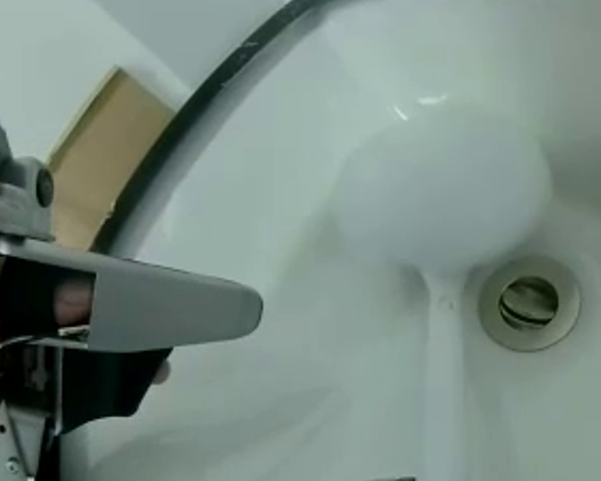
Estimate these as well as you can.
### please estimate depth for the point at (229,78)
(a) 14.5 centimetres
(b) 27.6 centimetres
(b)

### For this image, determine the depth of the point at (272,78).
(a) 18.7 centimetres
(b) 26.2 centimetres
(b)

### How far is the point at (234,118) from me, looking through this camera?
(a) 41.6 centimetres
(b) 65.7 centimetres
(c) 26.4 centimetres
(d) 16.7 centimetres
(c)

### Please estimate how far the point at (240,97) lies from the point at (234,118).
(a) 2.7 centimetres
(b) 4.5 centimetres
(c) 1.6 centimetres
(a)

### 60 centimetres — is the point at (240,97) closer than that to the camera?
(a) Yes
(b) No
(a)

